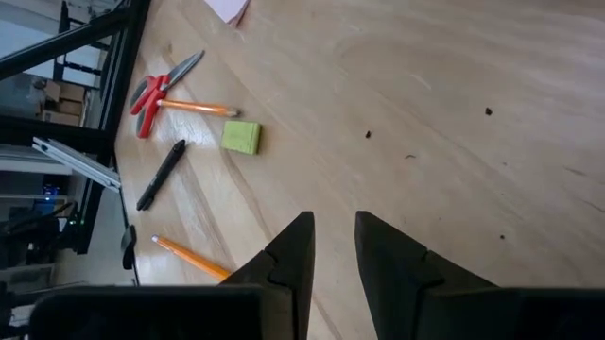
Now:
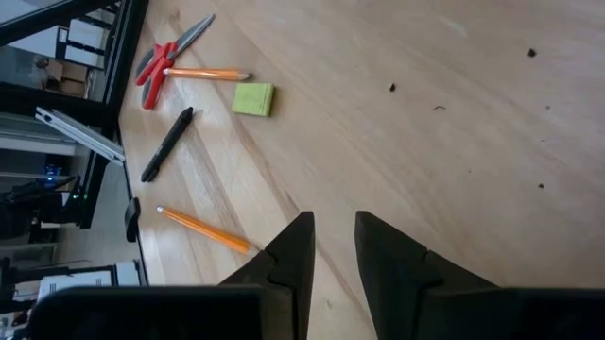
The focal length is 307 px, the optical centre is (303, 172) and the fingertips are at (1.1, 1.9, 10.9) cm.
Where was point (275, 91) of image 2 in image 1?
[261, 130]
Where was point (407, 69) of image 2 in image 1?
[382, 118]
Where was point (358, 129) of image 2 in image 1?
[338, 172]
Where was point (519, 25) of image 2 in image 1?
[476, 85]
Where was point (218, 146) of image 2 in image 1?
[210, 180]
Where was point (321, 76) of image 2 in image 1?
[304, 119]
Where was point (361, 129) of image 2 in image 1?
[341, 172]
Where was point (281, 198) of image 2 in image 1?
[269, 233]
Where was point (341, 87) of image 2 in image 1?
[322, 130]
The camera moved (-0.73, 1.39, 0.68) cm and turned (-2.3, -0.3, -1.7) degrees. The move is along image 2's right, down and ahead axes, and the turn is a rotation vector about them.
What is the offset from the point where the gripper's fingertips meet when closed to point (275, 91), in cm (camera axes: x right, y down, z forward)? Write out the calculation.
Same point in image 1: (261, 130)
Lens distortion: small
With the camera's turn undone = (261, 130) rotated by (2.3, 0.3, 1.7) degrees = (264, 116)
Parallax in y = 116 - 91 = 25 px
Pixels from centre = 116 - 172 = -56 px
Depth = (focal length × move down - pixels from centre × move ahead) / parallax = (307 × 1.39 - (-56) × 0.68) / 25 = (426.73 - (-38.08)) / 25 = 464.81 / 25 = 18.6 cm
Right of the camera = (x - centre x) × depth / focal length = (275 - 303) × 18.6 / 307 = -1.7 cm
Down from the camera = (y - centre y) × depth / focal length = (91 - 172) × 18.6 / 307 = -4.9 cm
From the fingertips = (right, down, depth) - fingertips = (-1.7, -4.9, 18.6) - (1.1, 1.9, 10.9) = (-2.8, -6.8, 7.7) cm
Between the fingers? no
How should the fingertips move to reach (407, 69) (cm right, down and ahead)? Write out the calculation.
Same point in image 1: (382, 118)
Lens distortion: small
With the camera's turn undone = (382, 118) rotated by (2.3, 0.3, 1.7) degrees = (386, 108)
Parallax in y = 108 - 69 = 39 px
Pixels from centre = 108 - 172 = -64 px
Depth = (focal length × move down - pixels from centre × move ahead) / parallax = (307 × 1.39 - (-64) × 0.68) / 39 = (426.73 - (-43.52)) / 39 = 470.25 / 39 = 12.1 cm
Right of the camera = (x - centre x) × depth / focal length = (407 - 303) × 12.1 / 307 = 4.1 cm
Down from the camera = (y - centre y) × depth / focal length = (69 - 172) × 12.1 / 307 = -4.1 cm
From the fingertips = (right, down, depth) - fingertips = (4.1, -4.1, 12.1) - (1.1, 1.9, 10.9) = (3.0, -6.0, 1.2) cm
Between the fingers? no
